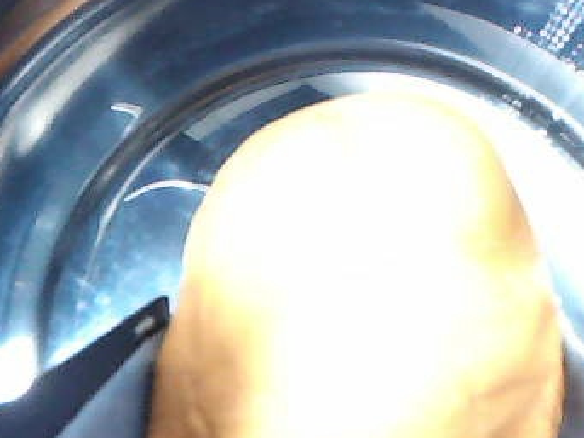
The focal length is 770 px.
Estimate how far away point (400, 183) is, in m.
0.10
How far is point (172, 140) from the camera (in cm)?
16.7
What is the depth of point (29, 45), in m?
0.14
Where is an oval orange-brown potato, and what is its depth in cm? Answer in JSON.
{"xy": [356, 322], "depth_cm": 9.1}
